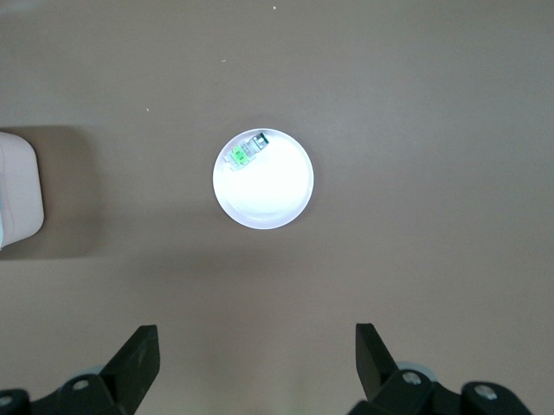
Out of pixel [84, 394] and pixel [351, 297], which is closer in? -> pixel [84, 394]
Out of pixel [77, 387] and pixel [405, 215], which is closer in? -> pixel [77, 387]
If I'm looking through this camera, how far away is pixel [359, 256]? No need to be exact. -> 64cm
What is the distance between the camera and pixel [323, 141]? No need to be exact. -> 61cm
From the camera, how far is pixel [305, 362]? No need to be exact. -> 67cm
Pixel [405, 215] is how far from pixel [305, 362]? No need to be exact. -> 35cm
